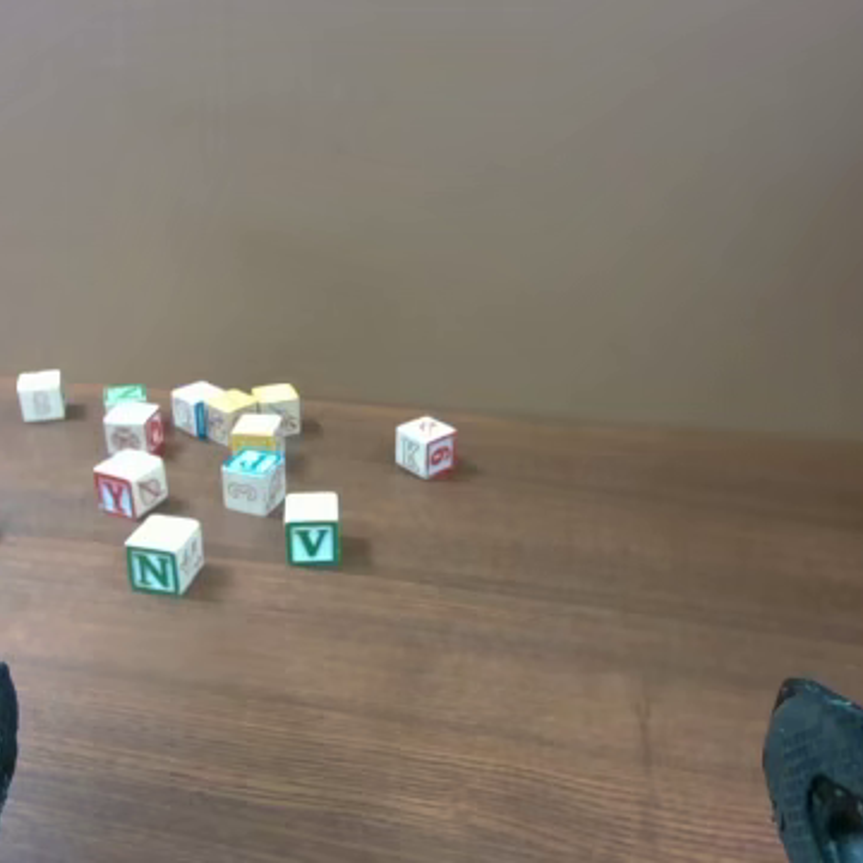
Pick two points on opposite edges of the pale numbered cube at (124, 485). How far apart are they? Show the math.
True size: about 4.2 cm
Edges: (96, 491), (164, 477)
Size in the image = sqrt((164 - 96)^2 + (491 - 477)^2) = 69 px
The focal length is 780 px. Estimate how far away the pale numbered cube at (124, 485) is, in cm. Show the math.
Distance from the camera = focal length * true size / size in the image = 780 * 4.2 / 69 = 47.5 cm
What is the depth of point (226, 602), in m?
0.409
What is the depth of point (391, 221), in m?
0.586
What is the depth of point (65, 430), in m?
0.593
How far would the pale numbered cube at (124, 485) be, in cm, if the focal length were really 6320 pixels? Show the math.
Distance from the camera = focal length * true size / size in the image = 6320 * 4.2 / 69 = 384.7 cm
